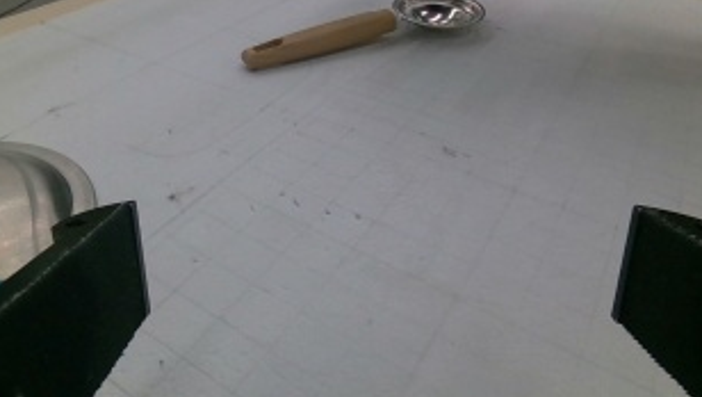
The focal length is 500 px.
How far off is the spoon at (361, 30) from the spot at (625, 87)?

7.8 in

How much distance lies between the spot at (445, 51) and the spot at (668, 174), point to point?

7.3 in

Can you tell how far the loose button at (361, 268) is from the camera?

Not in frame

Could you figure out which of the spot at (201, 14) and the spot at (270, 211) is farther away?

The spot at (201, 14)

